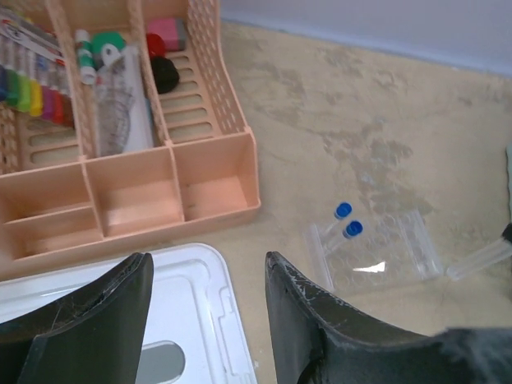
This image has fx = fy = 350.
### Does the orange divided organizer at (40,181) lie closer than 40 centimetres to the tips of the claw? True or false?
True.

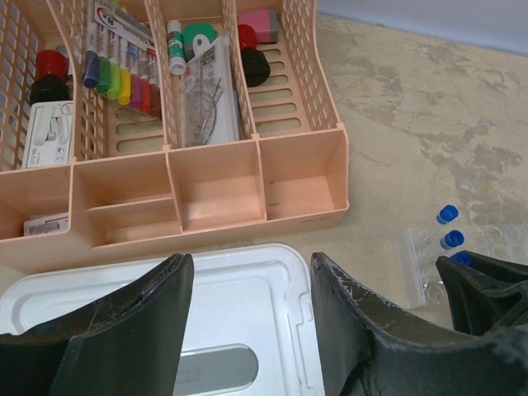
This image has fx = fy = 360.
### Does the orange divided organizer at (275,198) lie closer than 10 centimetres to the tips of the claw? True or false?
False.

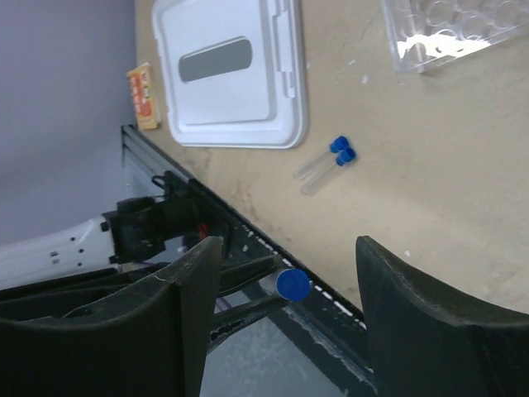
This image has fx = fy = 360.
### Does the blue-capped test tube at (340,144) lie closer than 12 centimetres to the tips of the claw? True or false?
False.

